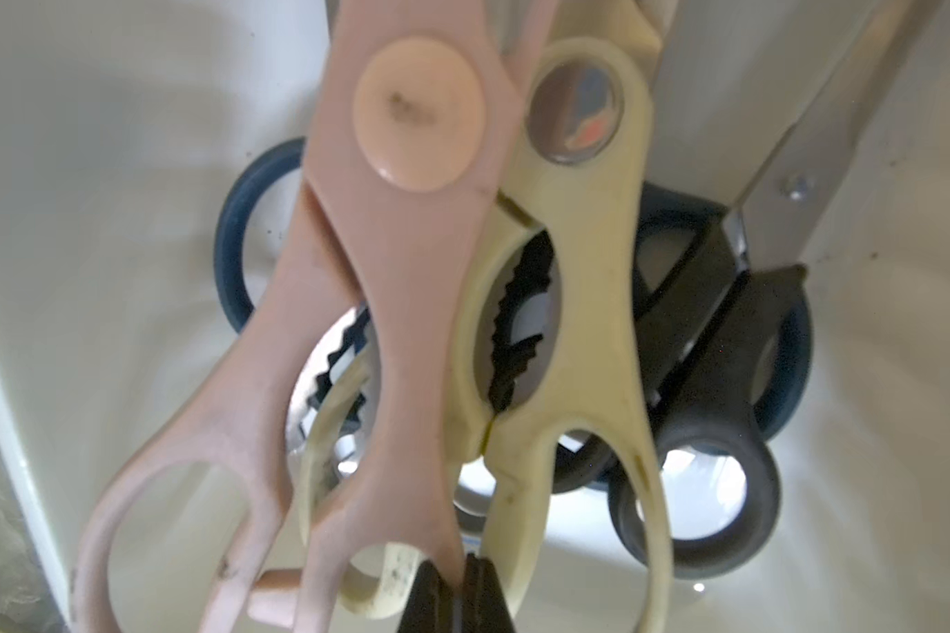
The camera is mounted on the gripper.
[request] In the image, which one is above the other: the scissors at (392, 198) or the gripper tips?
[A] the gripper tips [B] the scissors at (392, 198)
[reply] [B] the scissors at (392, 198)
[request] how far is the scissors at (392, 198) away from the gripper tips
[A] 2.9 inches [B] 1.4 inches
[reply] [A] 2.9 inches
